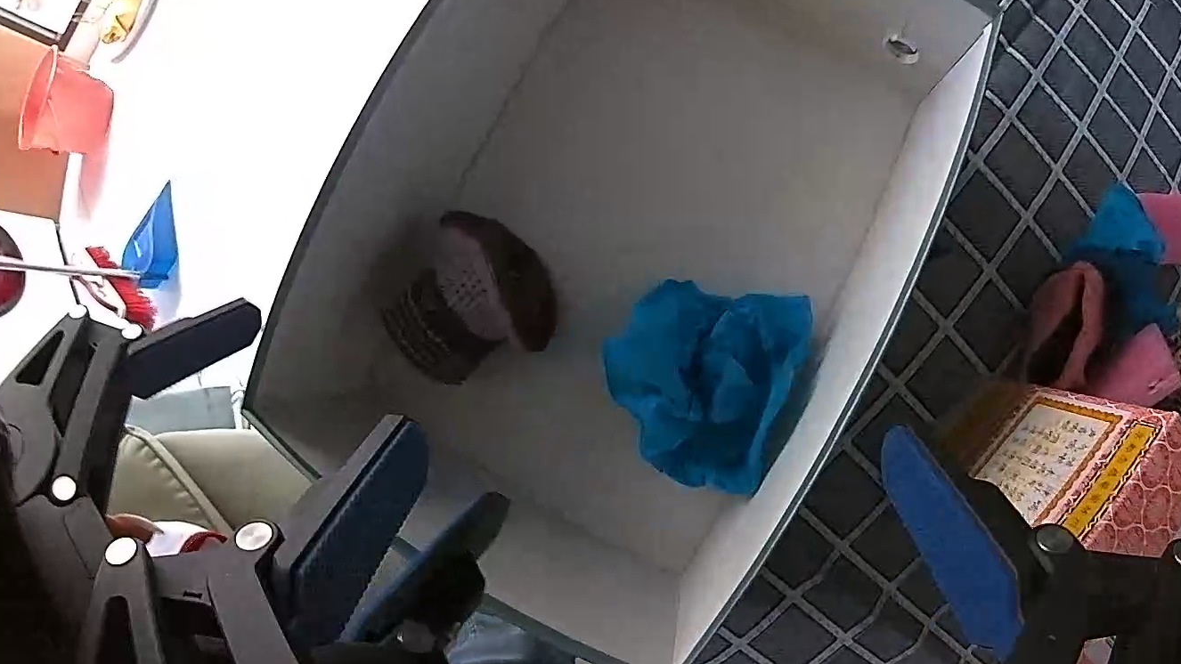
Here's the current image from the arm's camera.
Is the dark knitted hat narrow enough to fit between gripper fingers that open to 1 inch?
no
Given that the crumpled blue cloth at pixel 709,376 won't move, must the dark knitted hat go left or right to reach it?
right
